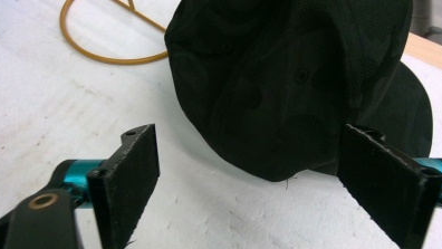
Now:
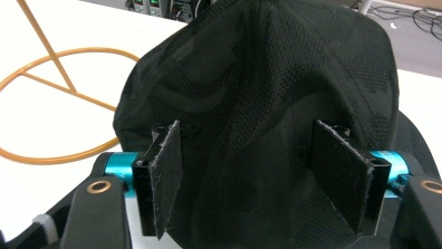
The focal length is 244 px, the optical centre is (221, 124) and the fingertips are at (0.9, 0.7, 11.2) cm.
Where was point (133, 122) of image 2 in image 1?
[181, 36]
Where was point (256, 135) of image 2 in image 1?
[270, 52]
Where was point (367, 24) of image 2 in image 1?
out of view
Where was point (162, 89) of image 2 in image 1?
[208, 11]
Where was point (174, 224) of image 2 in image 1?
[199, 116]
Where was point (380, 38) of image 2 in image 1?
out of view
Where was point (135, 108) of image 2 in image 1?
[184, 25]
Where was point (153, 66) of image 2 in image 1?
out of view
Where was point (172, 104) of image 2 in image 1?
[214, 24]
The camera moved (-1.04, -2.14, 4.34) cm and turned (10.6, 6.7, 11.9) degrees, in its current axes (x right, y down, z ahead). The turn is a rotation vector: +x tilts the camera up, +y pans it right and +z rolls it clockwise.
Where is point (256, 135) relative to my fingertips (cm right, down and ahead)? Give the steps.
Match in image 1: (270, 52)
Lens distortion: small
Corrected for the turn = (270, 52) rotated by (-10.6, -6.7, -11.9) degrees = (229, 94)
Disparity in y = 94 - 135 = -41 px
Pixels from centre = 94 - 124 = -30 px
Depth = (focal length × move down - pixels from centre × move ahead) / disparity = (244 × (-2.14) - (-30) × 4.34) / (-41) = (-522.16 - (-130.2)) / (-41) = -391.96 / (-41) = 9.6 cm
Right of the camera = (x - centre x) × depth / focal length = (256 - 221) × 9.6 / 244 = 1.4 cm
Down from the camera = (y - centre y) × depth / focal length = (135 - 124) × 9.6 / 244 = 0.4 cm
From the fingertips = (right, down, depth) - fingertips = (1.4, 0.4, 9.6) - (0.9, 0.7, 11.2) = (0.5, -0.3, -1.6) cm
Between the fingers? yes
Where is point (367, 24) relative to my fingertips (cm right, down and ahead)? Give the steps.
Match in image 1: out of view, so can't triangulate
Depth ≈ 12.1 cm
Right of the camera ≈ 7.3 cm
Down from the camera ≈ -5.1 cm
From the fingertips = (right, down, depth) - fingertips = (7.3, -5.1, 12.1) - (0.9, 0.7, 11.2) = (6.4, -5.8, 0.9) cm
Between the fingers? no
